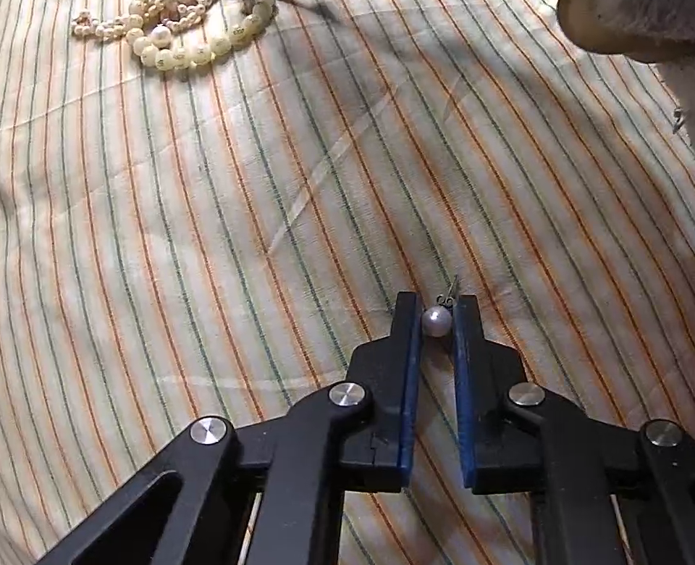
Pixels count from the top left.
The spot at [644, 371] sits 0.12 m from the camera.
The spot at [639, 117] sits 0.13 m from the camera.
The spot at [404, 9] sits 0.15 m from the camera.
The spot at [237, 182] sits 0.13 m from the camera.
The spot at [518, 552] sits 0.11 m from the camera.
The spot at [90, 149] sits 0.14 m from the camera.
